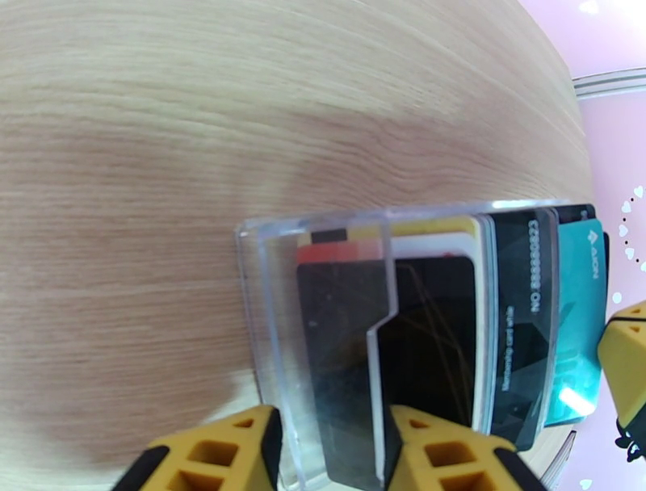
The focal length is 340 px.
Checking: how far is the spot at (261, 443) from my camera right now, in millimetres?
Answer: From where the picture was taken, the spot at (261, 443) is about 71 mm away.
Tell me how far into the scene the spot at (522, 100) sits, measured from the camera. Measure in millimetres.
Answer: The spot at (522, 100) is at a depth of 235 mm.
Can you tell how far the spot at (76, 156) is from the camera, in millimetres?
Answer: From the lens, the spot at (76, 156) is about 72 mm away.
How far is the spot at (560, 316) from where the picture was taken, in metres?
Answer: The depth of the spot at (560, 316) is 0.103 m.
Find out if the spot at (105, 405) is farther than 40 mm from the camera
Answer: yep
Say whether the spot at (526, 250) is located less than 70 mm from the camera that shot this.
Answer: nope
